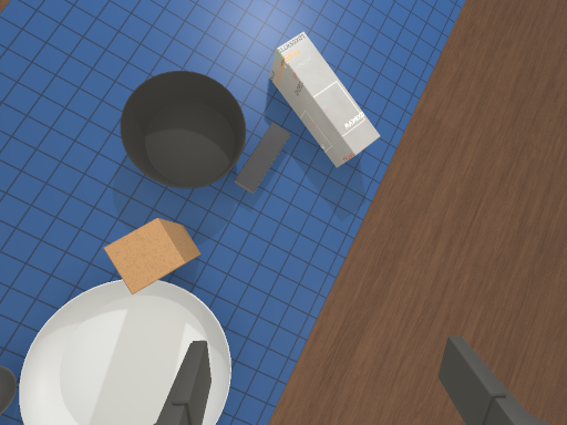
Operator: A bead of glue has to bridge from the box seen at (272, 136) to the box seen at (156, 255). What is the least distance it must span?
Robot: 86 mm
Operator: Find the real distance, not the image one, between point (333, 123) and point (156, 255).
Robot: 248 mm
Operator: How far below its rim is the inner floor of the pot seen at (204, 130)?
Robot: 51 mm
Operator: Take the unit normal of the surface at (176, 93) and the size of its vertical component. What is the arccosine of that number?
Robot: 74°
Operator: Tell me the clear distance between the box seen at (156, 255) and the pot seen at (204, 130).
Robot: 39 mm
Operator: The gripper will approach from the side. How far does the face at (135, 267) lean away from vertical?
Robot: 90°
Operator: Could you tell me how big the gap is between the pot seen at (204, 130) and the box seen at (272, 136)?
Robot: 12 mm
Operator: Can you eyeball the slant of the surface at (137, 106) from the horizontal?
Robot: 78°
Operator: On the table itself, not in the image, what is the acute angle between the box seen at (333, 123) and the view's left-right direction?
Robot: 52°
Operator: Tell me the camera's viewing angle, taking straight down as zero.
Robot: 12°
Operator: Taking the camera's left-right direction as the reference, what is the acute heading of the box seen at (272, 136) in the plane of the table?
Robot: 59°
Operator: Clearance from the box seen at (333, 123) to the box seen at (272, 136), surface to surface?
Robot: 33 mm
